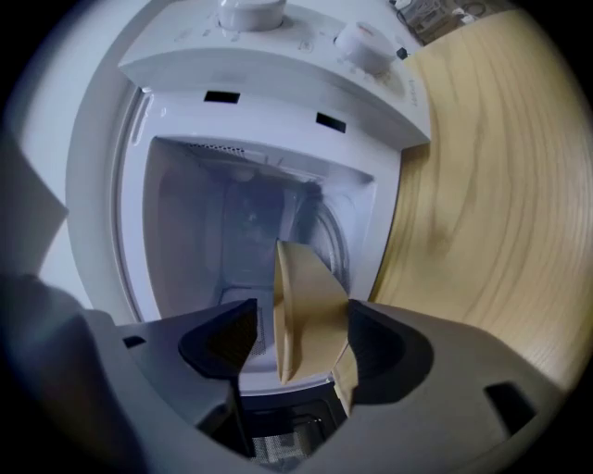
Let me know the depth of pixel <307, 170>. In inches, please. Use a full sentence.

The camera sees pixel <307, 170> at a depth of 5 in.

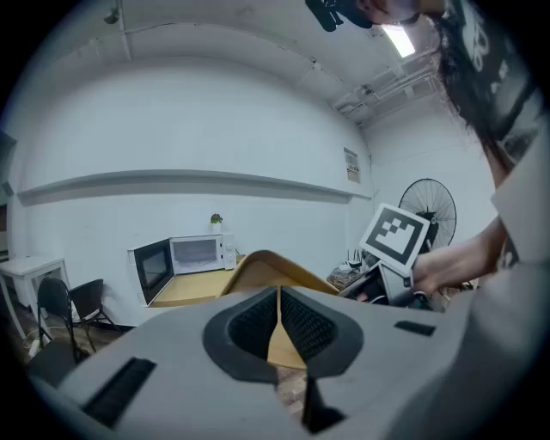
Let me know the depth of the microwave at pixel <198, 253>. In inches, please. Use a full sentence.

The camera sees the microwave at pixel <198, 253> at a depth of 31 in.

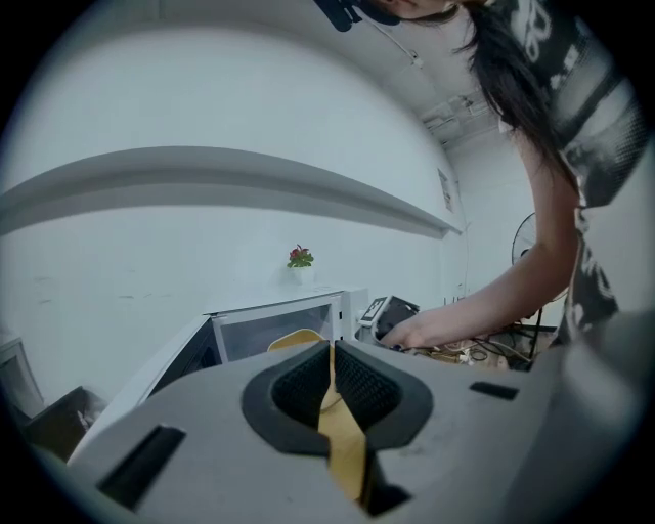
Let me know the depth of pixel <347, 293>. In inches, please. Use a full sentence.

The camera sees pixel <347, 293> at a depth of 17 in.

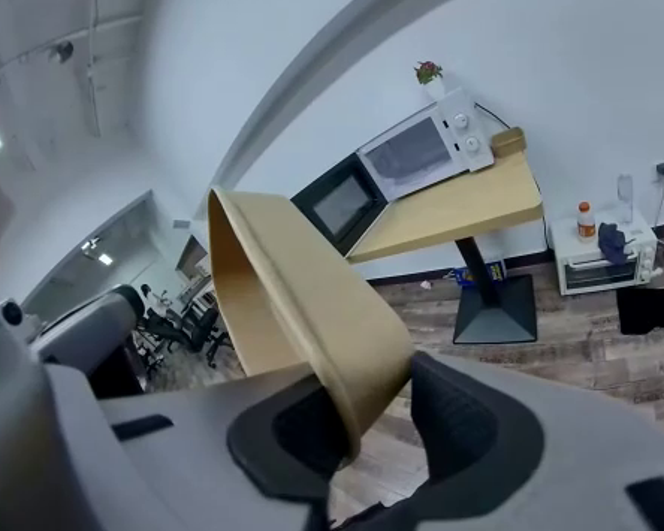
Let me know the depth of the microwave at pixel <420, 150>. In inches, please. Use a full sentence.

The camera sees the microwave at pixel <420, 150> at a depth of 26 in.

